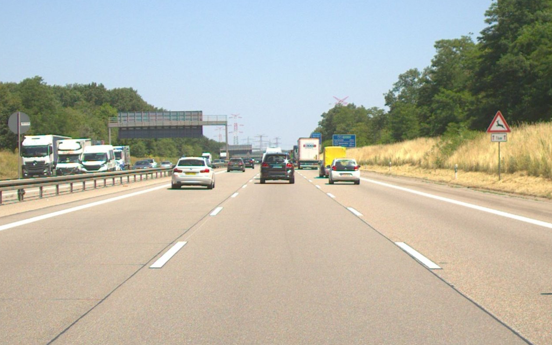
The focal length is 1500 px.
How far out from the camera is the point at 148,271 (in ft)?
63.1

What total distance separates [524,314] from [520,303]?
1077mm

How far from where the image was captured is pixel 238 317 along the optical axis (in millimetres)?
13927

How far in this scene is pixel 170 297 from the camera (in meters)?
15.8

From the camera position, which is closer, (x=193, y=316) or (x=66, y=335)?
(x=66, y=335)

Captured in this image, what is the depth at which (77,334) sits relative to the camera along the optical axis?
41.0ft

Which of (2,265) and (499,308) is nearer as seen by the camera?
(499,308)

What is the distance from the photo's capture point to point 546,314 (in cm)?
1419

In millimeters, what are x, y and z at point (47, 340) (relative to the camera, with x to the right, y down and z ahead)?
(-1853, 1354, 12203)

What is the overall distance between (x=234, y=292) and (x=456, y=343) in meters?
4.86

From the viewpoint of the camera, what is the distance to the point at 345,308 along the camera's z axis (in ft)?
48.5

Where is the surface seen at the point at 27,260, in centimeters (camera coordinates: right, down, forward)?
(-346, 121, 2093)

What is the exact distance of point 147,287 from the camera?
17087 mm

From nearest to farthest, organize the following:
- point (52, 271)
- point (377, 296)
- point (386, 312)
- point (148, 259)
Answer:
1. point (386, 312)
2. point (377, 296)
3. point (52, 271)
4. point (148, 259)

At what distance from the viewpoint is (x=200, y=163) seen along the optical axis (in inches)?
2607

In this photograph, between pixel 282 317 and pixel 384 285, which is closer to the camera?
pixel 282 317

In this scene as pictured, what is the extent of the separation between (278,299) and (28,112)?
36.6 metres

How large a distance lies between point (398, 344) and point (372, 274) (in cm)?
688

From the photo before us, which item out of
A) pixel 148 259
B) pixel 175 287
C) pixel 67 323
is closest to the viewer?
pixel 67 323

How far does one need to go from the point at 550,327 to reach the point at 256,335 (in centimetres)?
266

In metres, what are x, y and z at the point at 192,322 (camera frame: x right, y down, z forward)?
(-0.75, 1.34, 13.51)

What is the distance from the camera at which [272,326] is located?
43.3 feet

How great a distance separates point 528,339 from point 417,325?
3.88ft
